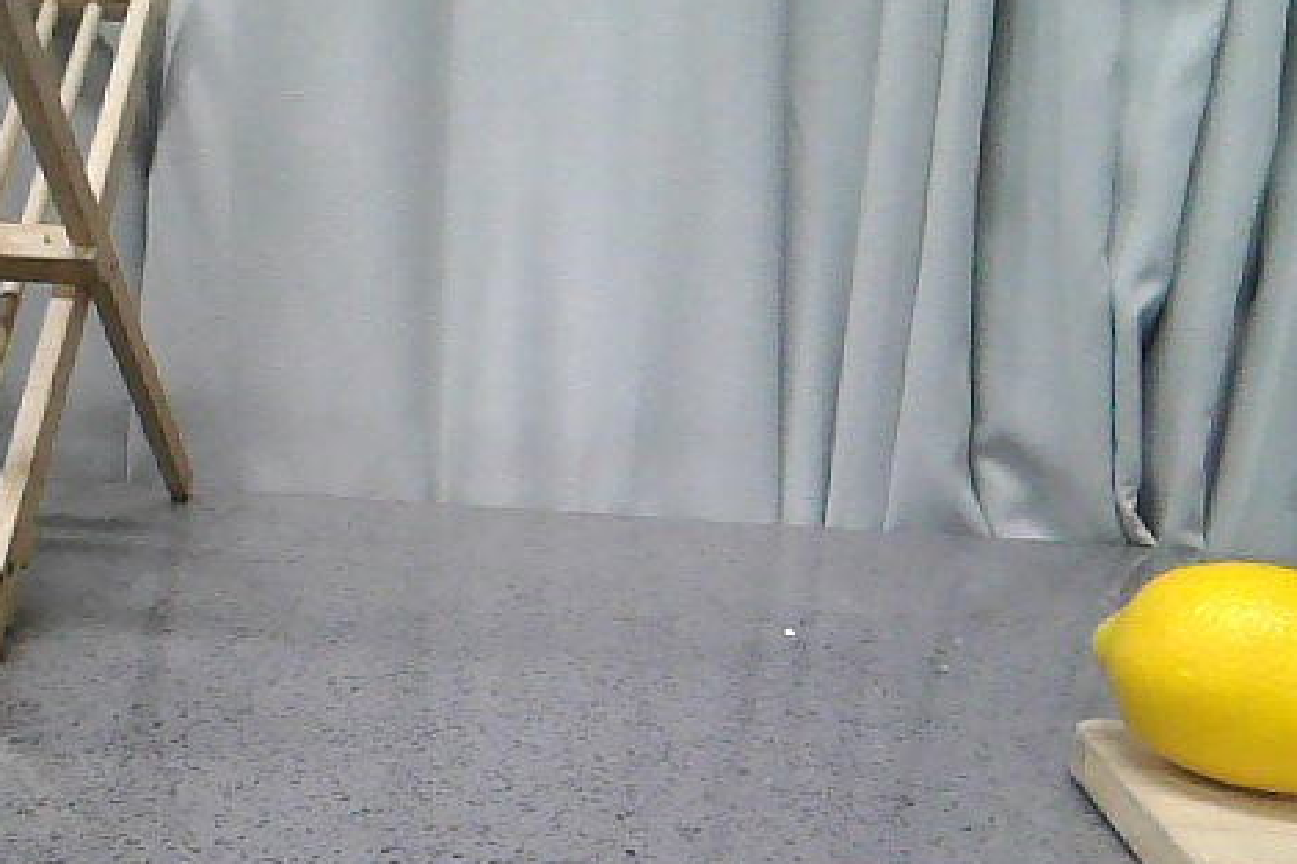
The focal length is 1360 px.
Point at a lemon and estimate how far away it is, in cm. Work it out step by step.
Position in the image: (1256, 672)
Endpoints: (1250, 564), (1250, 785)
Size in pixels = 785 - 564 = 221 px
Real size ~ 6.2 cm
Depth = focal length * real size / size in pixels = 1360 * 6.2 / 221 = 38.2 cm
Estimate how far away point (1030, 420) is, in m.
0.748
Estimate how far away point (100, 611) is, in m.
0.558
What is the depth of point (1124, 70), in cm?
67.9
